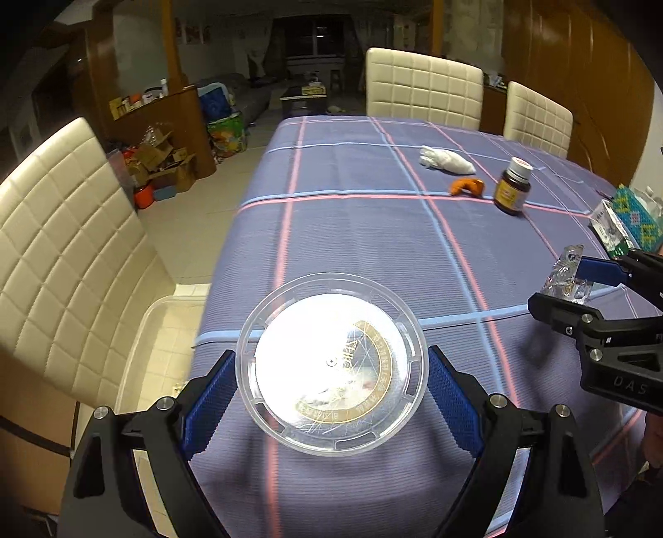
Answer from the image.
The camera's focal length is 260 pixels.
The distance from the camera to point (229,481) comes out to 10 cm.
In this photo, of point (417,99) and point (212,87), the one closer to the camera is point (417,99).
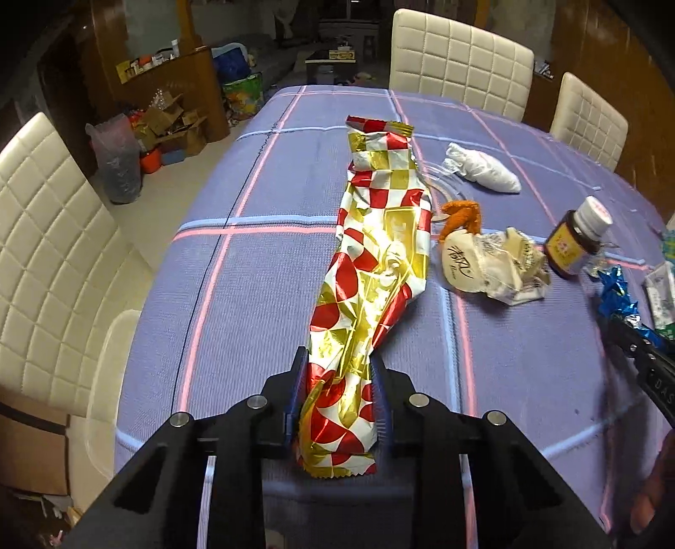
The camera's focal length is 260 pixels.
The distance from the camera to point (344,336) comes out to 11 cm.
In this photo, of point (501,336) and point (238,243), the one closer to the camera is point (501,336).
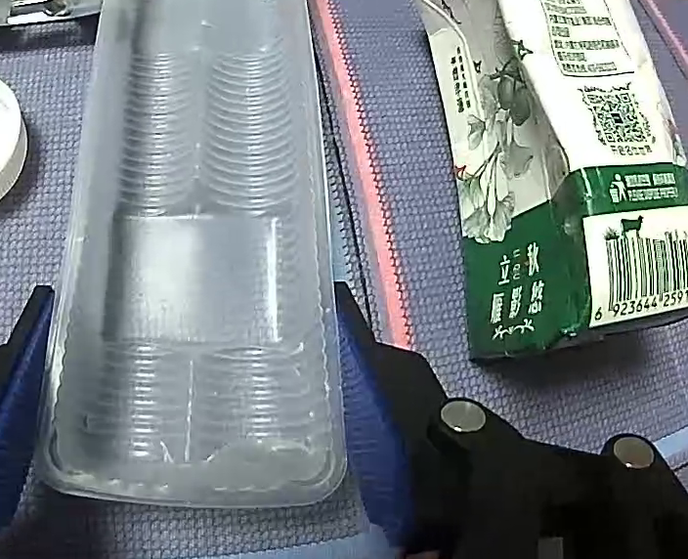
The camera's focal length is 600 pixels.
The distance from the camera to point (75,106) comes out to 14 cm.
In this photo, of point (431,457) and point (347,356), the one closer to the camera is point (431,457).
